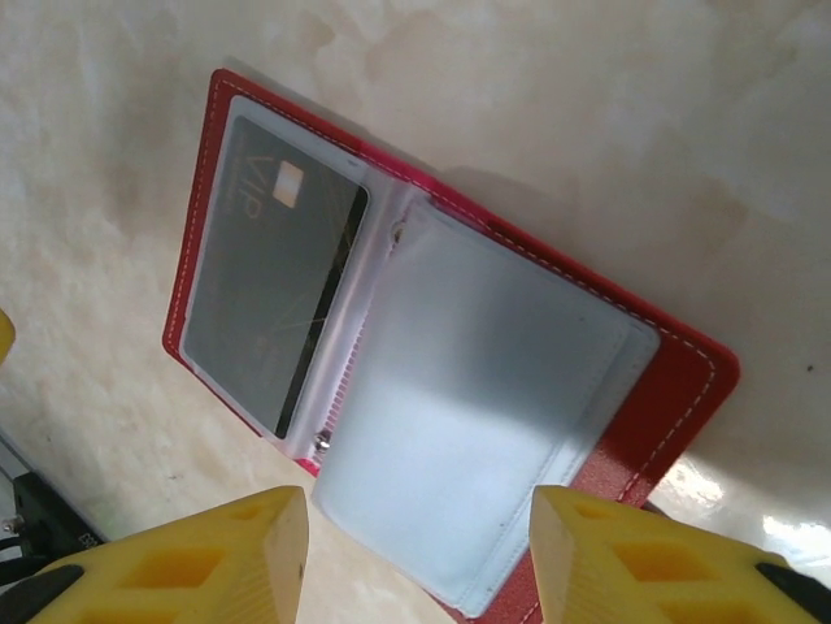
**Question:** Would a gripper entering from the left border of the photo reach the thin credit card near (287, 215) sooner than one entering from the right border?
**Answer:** Yes

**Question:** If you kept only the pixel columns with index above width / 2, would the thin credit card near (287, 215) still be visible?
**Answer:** No

